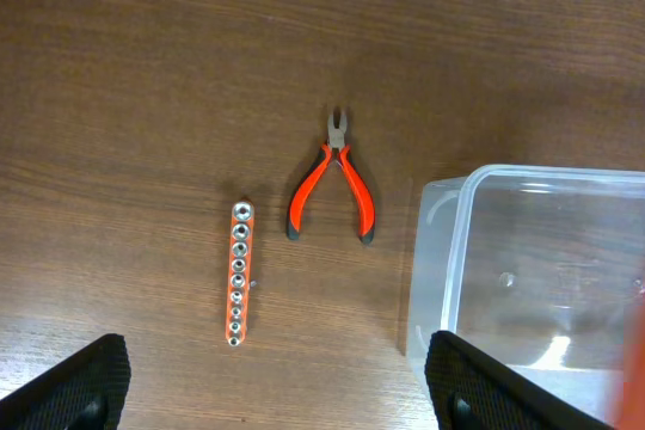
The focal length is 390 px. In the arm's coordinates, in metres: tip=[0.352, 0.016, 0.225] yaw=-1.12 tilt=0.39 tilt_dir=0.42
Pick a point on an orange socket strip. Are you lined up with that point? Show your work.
Orange socket strip: pixel (244, 214)
Going straight down, the gripper lands at: (275, 237)
Offset right in the picture ≈ -0.026 m
Offset up in the picture ≈ 0.020 m
Picture right, in the arm's axes = (cos(yaw), sin(yaw)) = (cos(-1.12), sin(-1.12)) = (0.436, -0.900)
Picture up, in the arm's axes = (-sin(yaw), cos(yaw)) = (0.900, 0.436)
Move = offset right × picture right + offset up × picture up = -0.026 × (0.436, -0.900) + 0.020 × (0.900, 0.436) = (0.007, 0.032) m
Goal = tip + move = (0.352, 0.016) + (0.007, 0.032) = (0.359, 0.048) m
Length of the move = √(0.007² + 0.032²) = 0.033 m
Lined up (within 0.02 m)? 0.033 ≥ 0.02, so no
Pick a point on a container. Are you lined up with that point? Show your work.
Container: pixel (538, 243)
Going straight down, the gripper lands at: (275, 237)
Offset right in the picture ≈ 0.229 m
Offset up in the picture ≈ -0.003 m
Picture right, in the arm's axes = (cos(yaw), sin(yaw)) = (cos(-1.12), sin(-1.12)) = (0.436, -0.900)
Picture up, in the arm's axes = (-sin(yaw), cos(yaw)) = (0.900, 0.436)
Move = offset right × picture right + offset up × picture up = 0.229 × (0.436, -0.900) + (-0.003) × (0.900, 0.436) = (0.097, -0.207) m
Goal = tip + move = (0.352, 0.016) + (0.097, -0.207) = (0.449, -0.191) m
Length of the move = √(0.097² + (-0.207)²) = 0.229 m
Lined up (within 0.02 m)? 0.229 ≥ 0.02, so no
